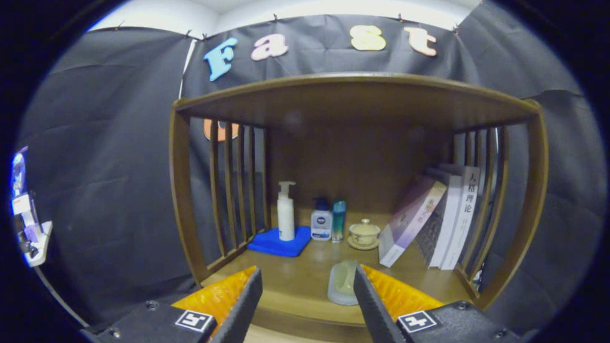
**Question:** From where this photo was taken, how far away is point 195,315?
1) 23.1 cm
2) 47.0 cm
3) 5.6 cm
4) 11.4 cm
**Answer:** 3

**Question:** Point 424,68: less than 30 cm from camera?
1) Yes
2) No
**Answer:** 2

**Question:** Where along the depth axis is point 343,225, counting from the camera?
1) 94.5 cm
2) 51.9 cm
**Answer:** 2

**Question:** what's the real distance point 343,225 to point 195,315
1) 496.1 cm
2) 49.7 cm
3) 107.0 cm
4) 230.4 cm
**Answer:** 2

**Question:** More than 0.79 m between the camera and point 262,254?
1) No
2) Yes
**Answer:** 1

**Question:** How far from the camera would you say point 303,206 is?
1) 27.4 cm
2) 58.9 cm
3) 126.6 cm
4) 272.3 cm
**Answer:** 2

